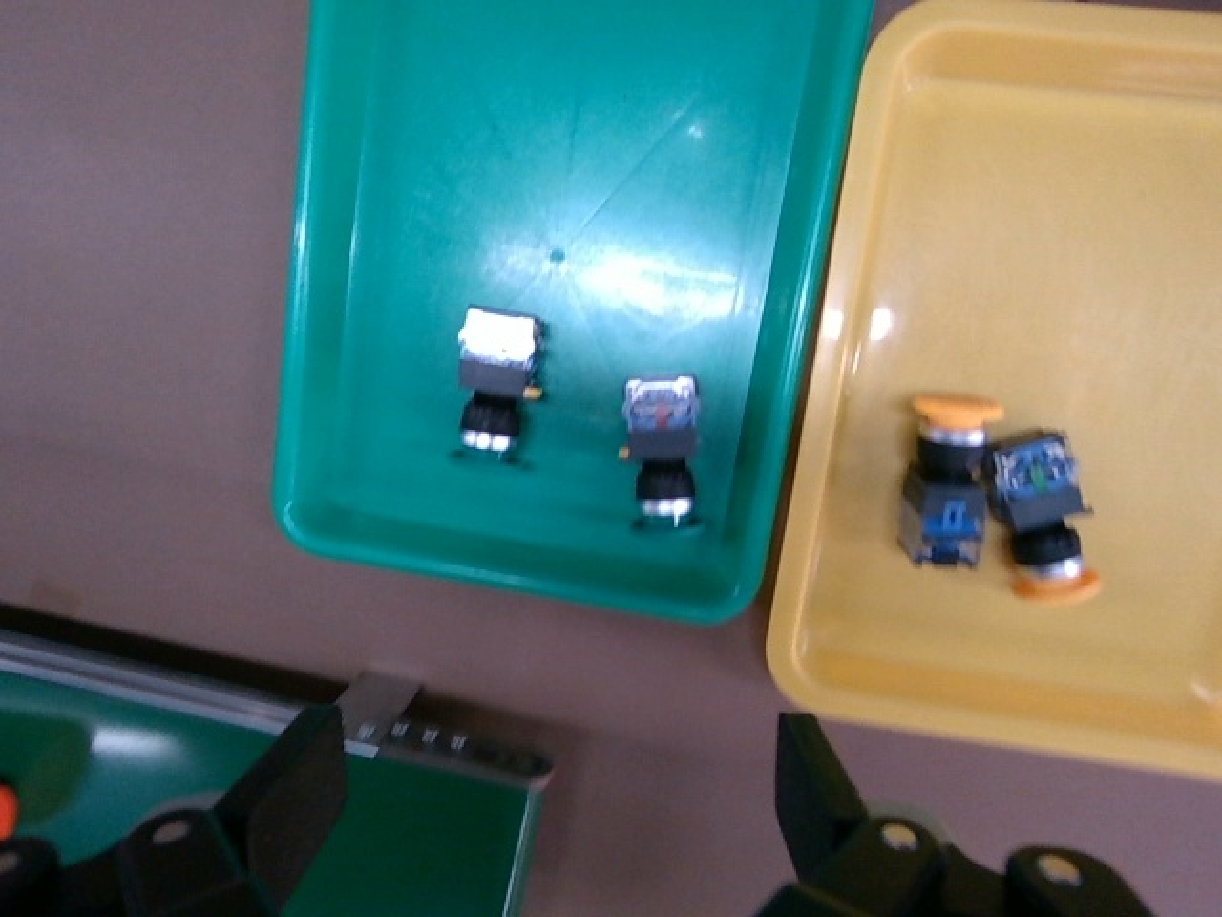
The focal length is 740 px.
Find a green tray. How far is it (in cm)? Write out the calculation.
Position in the image: (608, 170)
Edges: (292, 272), (812, 313)
Apparent size = √((812 − 292)² + (313 − 272)²) = 522 px
Physical size ≈ 25.0 cm
Distance from the camera = focal length × physical size ÷ apparent size = 740 × 25.0 ÷ 522 = 35.4 cm
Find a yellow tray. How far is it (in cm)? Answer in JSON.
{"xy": [1028, 243], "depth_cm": 34.8}
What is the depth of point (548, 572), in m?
0.38
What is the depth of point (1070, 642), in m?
0.38
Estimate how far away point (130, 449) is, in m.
0.41
